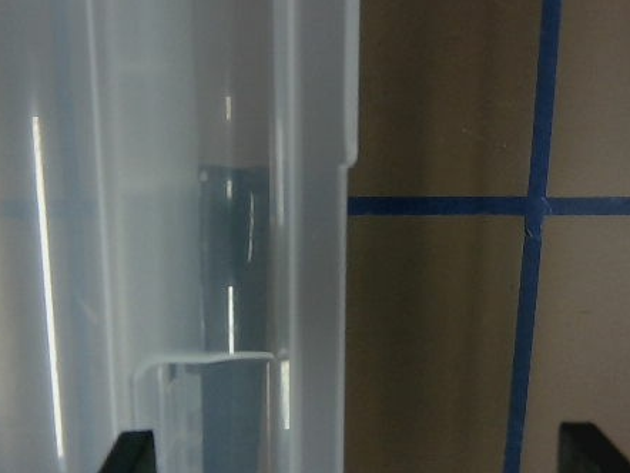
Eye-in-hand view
For this photo, is the spot at (605,36) or the spot at (458,409) closer to the camera?
(a) the spot at (605,36) (b) the spot at (458,409)
Answer: a
Compute the depth of the spot at (617,34) in camera coordinates.
(a) 33.1 centimeters (b) 60.1 centimeters
Answer: a
distance camera the spot at (435,281)
(a) 12.8 centimeters (b) 36.0 centimeters (c) 60.5 centimeters (d) 21.4 centimeters
Answer: b
Find the distance between the spot at (386,76) and the camera.
(a) 56.8 centimeters (b) 32.9 centimeters
Answer: b
Length of the straight line joining the spot at (458,409) and the spot at (386,76)?
(a) 19.2 centimeters (b) 13.2 centimeters
Answer: a
